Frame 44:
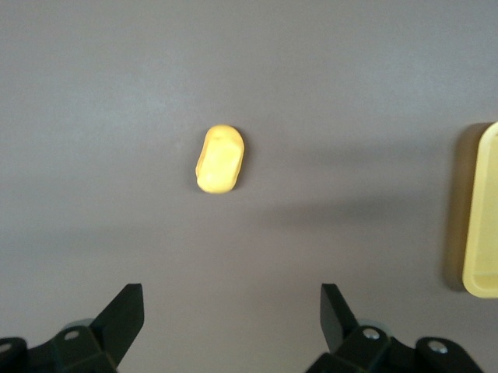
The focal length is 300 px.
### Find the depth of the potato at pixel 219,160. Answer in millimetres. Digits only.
390

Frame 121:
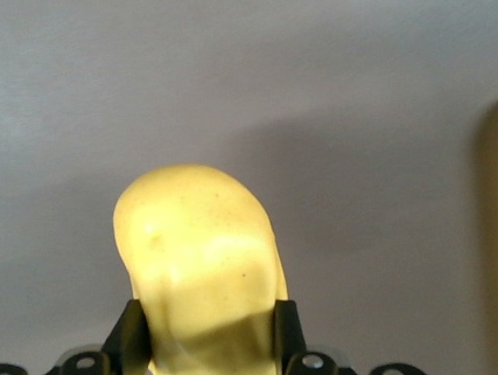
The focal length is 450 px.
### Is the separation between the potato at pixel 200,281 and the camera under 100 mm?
No

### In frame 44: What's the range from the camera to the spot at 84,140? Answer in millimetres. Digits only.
430

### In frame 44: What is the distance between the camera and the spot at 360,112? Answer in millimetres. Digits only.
416

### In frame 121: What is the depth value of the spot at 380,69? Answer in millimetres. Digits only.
273

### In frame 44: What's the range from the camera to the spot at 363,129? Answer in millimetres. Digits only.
421

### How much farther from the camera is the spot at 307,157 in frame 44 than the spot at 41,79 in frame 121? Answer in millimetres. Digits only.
170

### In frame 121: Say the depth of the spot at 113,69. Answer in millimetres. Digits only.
261

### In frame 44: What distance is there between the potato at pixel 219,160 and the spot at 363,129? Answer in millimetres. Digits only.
204

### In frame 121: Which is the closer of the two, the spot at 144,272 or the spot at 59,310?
spot at 144,272

